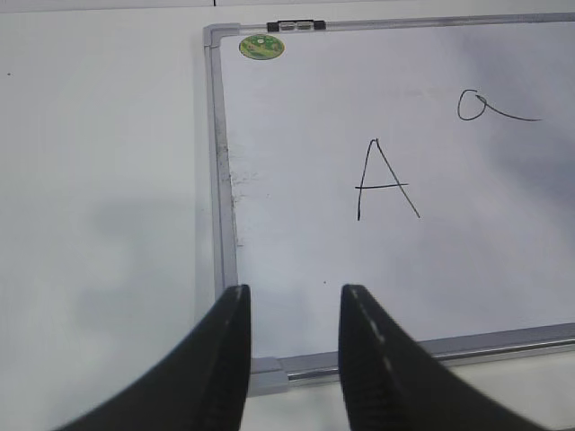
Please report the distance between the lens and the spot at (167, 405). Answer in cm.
6.7 cm

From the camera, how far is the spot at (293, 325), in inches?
12.8 in

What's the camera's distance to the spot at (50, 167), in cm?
42.1 cm

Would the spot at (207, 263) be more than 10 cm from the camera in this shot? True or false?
true

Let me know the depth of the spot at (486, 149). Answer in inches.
17.7 in

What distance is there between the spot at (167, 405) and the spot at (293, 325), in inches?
10.5 in

